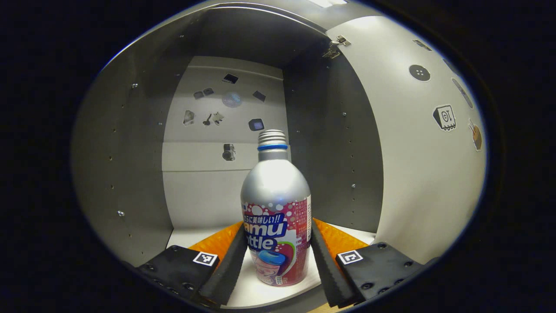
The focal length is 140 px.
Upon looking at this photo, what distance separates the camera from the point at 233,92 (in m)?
0.357

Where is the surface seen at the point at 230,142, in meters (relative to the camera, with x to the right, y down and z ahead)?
(-0.124, -0.047, 0.332)

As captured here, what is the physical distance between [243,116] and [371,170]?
342 millimetres

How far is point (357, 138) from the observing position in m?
0.230

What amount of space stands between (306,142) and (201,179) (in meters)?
0.277

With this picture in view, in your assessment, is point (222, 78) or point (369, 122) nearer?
point (369, 122)

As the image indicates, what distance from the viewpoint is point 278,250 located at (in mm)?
91

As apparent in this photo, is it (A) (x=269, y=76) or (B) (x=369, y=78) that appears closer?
(B) (x=369, y=78)

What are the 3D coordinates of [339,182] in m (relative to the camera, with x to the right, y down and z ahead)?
(0.120, 0.054, 0.268)

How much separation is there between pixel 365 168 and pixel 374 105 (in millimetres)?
128

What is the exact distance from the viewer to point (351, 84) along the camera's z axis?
22.4cm

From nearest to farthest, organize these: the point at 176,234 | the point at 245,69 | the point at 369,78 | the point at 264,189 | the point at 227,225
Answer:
the point at 264,189 → the point at 369,78 → the point at 176,234 → the point at 227,225 → the point at 245,69

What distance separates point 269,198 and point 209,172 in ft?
0.826

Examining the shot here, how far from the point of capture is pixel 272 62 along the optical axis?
0.416 m

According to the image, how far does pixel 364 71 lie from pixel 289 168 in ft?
0.868

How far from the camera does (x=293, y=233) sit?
0.309ft

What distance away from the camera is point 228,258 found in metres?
0.068

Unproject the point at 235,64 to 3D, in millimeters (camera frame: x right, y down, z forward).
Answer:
(-158, -376, 368)

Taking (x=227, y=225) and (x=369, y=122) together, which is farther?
(x=227, y=225)

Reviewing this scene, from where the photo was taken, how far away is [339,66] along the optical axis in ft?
0.784

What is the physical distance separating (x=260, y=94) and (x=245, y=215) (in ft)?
1.368

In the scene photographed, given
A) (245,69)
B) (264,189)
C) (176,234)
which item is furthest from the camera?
(245,69)

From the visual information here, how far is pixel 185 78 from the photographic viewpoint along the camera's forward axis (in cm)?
27.7
